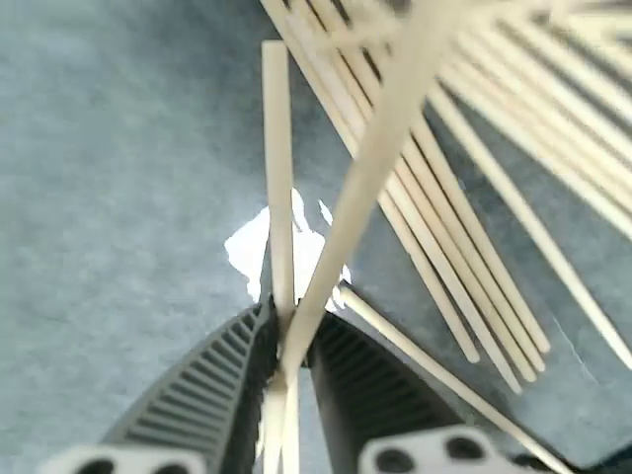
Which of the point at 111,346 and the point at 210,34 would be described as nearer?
the point at 210,34

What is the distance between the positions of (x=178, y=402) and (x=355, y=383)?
3.7 cm

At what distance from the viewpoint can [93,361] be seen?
0.655 ft

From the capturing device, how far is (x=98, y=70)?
0.142 metres

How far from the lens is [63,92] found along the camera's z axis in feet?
0.473

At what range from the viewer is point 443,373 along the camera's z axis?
8.38 inches

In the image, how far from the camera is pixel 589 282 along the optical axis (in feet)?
0.632

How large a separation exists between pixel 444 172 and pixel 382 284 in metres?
0.053

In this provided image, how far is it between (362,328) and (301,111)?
0.099 metres

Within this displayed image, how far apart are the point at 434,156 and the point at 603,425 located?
7.33 inches

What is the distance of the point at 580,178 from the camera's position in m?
0.167

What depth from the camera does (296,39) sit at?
140 mm

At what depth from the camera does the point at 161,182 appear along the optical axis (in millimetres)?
161

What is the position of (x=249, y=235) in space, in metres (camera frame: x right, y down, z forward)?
(-0.025, -0.001, 0.173)

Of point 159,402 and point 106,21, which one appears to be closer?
point 159,402

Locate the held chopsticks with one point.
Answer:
[276, 178]

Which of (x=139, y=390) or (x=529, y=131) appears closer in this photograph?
(x=529, y=131)

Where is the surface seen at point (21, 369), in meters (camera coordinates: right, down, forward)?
(-0.131, 0.059, 0.200)
